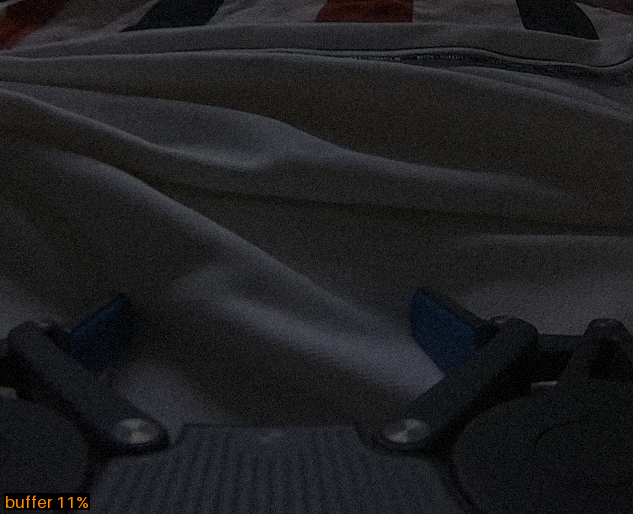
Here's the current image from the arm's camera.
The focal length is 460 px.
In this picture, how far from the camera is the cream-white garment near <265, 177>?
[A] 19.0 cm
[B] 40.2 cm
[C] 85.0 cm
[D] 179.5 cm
A
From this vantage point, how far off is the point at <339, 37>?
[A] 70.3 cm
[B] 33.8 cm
B
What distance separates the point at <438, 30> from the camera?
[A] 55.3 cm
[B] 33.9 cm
B
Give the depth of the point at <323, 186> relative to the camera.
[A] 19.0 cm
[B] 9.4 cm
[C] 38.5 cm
A
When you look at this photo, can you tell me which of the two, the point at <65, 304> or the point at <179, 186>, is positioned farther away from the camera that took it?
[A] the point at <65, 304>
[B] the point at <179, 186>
B
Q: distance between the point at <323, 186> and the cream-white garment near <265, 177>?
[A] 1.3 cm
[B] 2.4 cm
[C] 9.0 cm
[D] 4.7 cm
B
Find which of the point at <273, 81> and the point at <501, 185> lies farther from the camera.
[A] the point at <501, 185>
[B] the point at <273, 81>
B
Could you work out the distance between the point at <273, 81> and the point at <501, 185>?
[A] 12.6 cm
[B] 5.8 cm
A
